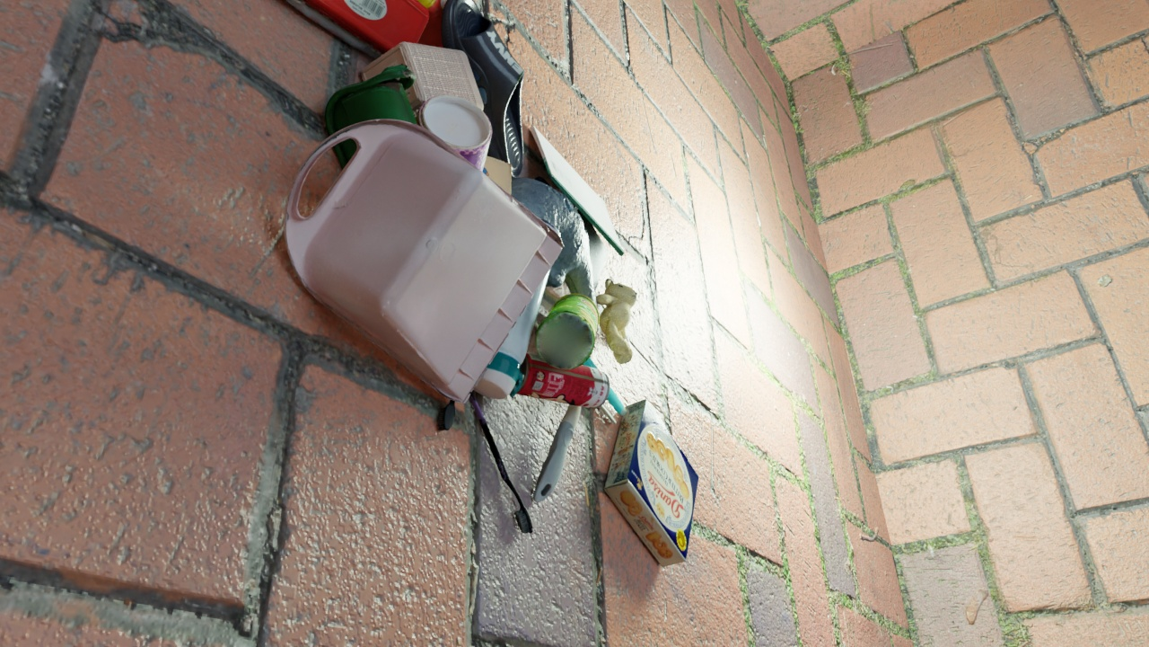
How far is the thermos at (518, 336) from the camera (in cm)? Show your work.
Edge pixels: (555, 230), (489, 398)
Physical size across the view ≈ 21.8 cm
Apparent size = √((555 − 489)² + (398 − 230)²) = 180 px
Focal length ≈ 820 px
Depth = focal length × physical size / apparent size = 820 × 21.8 / 180 = 99.3 cm
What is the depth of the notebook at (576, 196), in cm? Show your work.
Edge pixels: (531, 126), (622, 254)
Physical size across the view ≈ 25.4 cm
Apparent size = √((622 − 531)² + (254 − 126)²) = 157 px
Depth = focal length × physical size / apparent size = 820 × 25.4 / 157 = 132.7 cm
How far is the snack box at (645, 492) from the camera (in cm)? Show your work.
Edge pixels: (642, 400), (670, 565)
Physical size across the view ≈ 25.4 cm
Apparent size = √((670 − 642)² + (565 − 400)²) = 167 px
Depth = focal length × physical size / apparent size = 820 × 25.4 / 167 = 124.7 cm
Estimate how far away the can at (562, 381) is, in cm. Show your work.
Edge pixels: (523, 373), (609, 390)
Physical size across the view ≈ 11.2 cm
Apparent size = √((609 − 523)² + (390 − 373)²) = 88 px
Depth = focal length × physical size / apparent size = 820 × 11.2 / 88 = 104.4 cm
